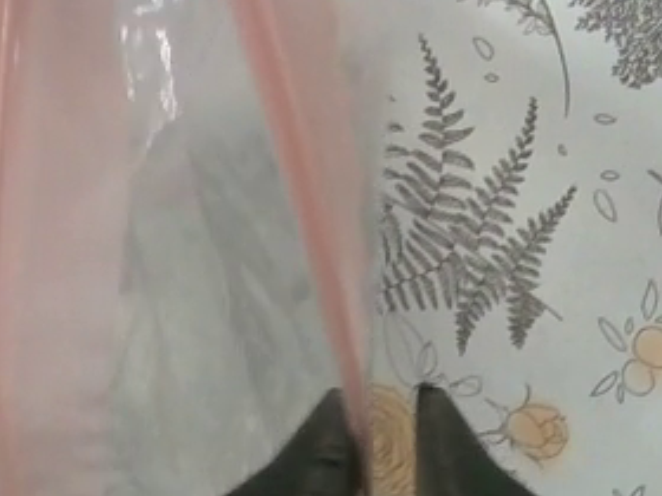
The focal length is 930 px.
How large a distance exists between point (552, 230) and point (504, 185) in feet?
0.065

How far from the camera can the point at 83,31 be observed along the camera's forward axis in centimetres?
20.4

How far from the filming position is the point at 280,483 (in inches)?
3.95

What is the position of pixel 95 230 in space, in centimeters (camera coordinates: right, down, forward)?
(-5.2, -0.4, 21.2)

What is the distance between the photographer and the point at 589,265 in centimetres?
25.5

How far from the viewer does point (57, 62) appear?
20.4 cm

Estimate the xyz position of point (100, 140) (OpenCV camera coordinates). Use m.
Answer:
(-0.051, -0.024, 0.211)

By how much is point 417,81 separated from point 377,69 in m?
0.015

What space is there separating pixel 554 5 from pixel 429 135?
53mm

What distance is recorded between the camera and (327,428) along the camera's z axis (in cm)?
12.1

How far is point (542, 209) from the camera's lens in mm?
263

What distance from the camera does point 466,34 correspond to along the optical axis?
0.276 m

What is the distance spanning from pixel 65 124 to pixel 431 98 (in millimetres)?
118

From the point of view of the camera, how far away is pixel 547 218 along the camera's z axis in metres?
0.262

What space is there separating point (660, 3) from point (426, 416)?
16.1 centimetres

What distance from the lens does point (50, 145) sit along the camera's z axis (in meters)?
0.208

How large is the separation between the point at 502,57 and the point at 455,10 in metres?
0.022

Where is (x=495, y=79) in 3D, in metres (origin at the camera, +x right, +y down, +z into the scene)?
(0.048, -0.049, 0.271)
